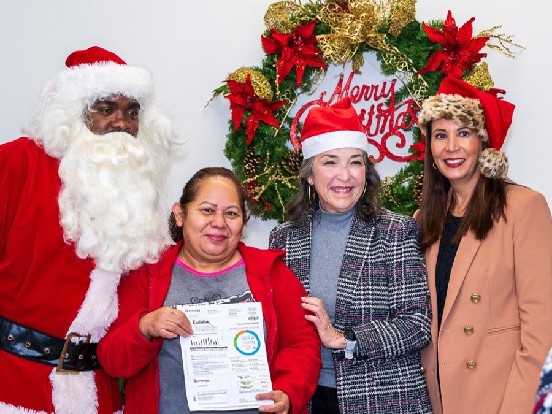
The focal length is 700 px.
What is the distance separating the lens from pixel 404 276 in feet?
9.13

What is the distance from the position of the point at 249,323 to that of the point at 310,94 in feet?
6.76

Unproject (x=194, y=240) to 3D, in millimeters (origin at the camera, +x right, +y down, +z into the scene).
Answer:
(-309, 128, 2688)

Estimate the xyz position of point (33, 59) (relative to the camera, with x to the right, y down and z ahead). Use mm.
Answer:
(-1491, -906, 4378)

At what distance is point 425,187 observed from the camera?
3.15 meters

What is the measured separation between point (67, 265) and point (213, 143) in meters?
1.87

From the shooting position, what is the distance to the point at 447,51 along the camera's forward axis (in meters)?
3.90

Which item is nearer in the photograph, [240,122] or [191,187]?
[191,187]

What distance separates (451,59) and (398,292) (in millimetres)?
1674

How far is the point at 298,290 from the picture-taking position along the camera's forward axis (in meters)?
2.79

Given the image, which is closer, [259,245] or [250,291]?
[250,291]

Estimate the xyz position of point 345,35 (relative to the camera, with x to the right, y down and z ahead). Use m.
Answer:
(0.40, -0.98, 3.99)

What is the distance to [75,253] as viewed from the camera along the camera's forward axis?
8.91 feet

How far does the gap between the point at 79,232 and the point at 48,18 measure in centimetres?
219

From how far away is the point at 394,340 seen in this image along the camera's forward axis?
2672 mm

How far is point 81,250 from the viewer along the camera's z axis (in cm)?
268

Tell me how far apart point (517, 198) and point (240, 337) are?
1.27 m

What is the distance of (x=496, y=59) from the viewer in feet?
13.9

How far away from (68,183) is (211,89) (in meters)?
1.82

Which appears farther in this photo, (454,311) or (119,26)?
(119,26)

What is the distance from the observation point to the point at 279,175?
4072 mm
